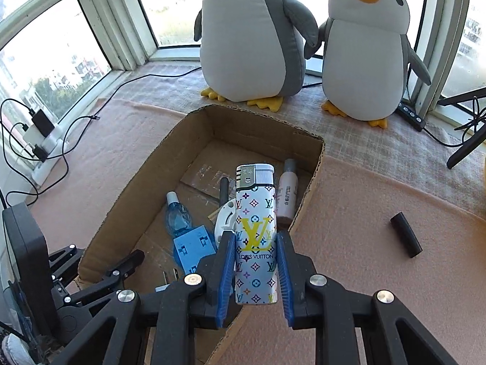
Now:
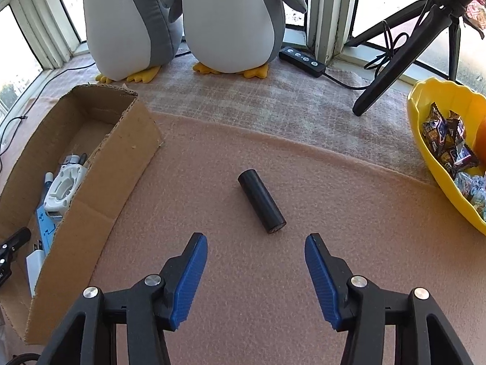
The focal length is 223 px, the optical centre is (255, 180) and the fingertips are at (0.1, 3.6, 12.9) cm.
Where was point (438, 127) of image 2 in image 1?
out of view
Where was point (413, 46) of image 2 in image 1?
out of view
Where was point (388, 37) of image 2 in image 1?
[475, 107]
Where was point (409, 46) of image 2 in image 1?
out of view
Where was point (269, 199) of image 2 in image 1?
[413, 235]
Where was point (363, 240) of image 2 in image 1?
[457, 261]
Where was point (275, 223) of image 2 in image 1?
[417, 252]
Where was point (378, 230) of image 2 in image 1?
[464, 255]
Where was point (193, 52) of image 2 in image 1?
[324, 93]
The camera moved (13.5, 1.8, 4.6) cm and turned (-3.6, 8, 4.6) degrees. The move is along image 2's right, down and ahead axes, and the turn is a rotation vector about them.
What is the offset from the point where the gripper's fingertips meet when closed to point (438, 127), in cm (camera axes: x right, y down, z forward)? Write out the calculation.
Same point in image 1: out of view, so can't triangulate
Estimated depth ≈ 16.3 cm
Right of the camera ≈ 18.3 cm
Down from the camera ≈ -5.2 cm
From the fingertips = (right, down, depth) − fingertips = (18.3, -5.2, 16.3) − (0.1, 3.6, 12.9) = (18.2, -8.8, 3.4) cm
Is that point where the fingertips would close? no
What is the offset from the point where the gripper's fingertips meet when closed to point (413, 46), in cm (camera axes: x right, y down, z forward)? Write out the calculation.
Same point in image 1: out of view, so can't triangulate
Estimated depth ≈ 14.5 cm
Right of the camera ≈ 15.3 cm
Down from the camera ≈ -13.0 cm
From the fingertips = (right, down, depth) − fingertips = (15.3, -13.0, 14.5) − (0.1, 3.6, 12.9) = (15.2, -16.6, 1.6) cm
Is that point where the fingertips would close? no
